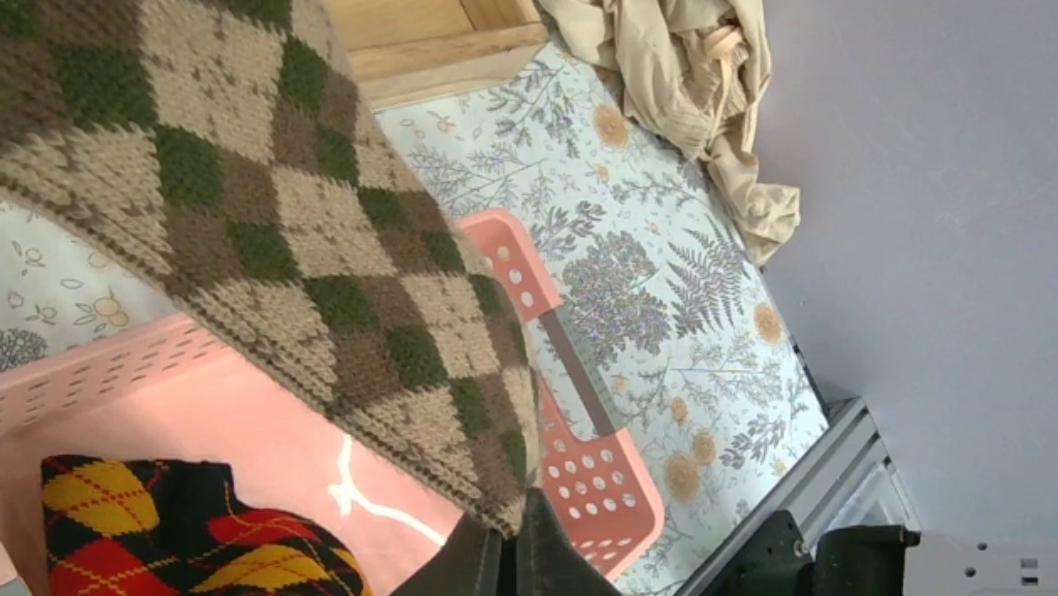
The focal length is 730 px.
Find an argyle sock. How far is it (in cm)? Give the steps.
Position in the image: (165, 553)
Endpoints: (46, 542), (340, 542)
Size in pixels = 340 - 46 = 294 px
Physical size ≈ 12.7 cm
Depth = focal length * physical size / size in pixels = 730 * 12.7 / 294 = 31.5 cm
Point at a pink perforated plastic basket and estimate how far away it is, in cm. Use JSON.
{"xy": [145, 396], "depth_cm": 34.6}
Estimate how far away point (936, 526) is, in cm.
78.7
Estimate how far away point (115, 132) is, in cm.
8.7
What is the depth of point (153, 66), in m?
0.10
